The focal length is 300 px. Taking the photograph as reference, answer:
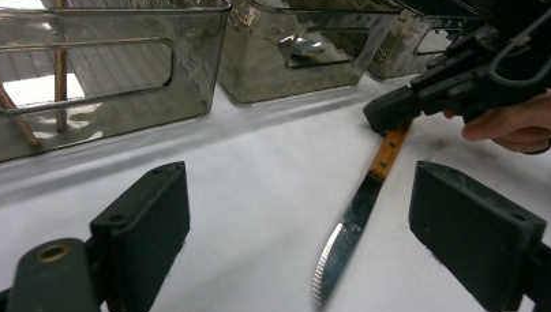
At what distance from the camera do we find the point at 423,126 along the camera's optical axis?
29.0 centimetres

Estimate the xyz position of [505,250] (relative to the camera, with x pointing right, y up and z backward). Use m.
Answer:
(0.051, -0.021, -0.065)

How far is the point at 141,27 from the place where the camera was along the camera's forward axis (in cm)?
13.6

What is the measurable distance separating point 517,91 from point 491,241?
6.75 inches

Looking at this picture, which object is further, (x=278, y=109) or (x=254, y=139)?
(x=278, y=109)

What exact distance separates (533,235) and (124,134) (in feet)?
0.616

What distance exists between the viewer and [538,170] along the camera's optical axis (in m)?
0.294

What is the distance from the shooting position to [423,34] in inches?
12.04

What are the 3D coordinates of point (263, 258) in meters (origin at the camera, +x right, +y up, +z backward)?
(-0.006, -0.052, -0.151)

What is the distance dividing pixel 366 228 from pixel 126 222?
0.152 metres

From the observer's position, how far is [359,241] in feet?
0.570

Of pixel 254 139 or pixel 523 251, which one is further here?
pixel 254 139

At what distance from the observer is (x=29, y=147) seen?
147 millimetres

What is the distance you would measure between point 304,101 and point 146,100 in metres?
0.135

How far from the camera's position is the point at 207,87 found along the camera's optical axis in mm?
193

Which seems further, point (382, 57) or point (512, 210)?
point (382, 57)

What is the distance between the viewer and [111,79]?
21.1 cm

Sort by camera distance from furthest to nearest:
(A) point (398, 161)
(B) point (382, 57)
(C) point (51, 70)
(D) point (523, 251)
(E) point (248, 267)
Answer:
1. (B) point (382, 57)
2. (A) point (398, 161)
3. (C) point (51, 70)
4. (E) point (248, 267)
5. (D) point (523, 251)

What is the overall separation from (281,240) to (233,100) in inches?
4.74

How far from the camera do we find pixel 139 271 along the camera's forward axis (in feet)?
0.214

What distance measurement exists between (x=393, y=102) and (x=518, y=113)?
0.084 m

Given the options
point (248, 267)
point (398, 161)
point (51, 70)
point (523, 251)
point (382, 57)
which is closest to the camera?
point (523, 251)

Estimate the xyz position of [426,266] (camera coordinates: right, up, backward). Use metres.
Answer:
(0.090, -0.066, -0.175)
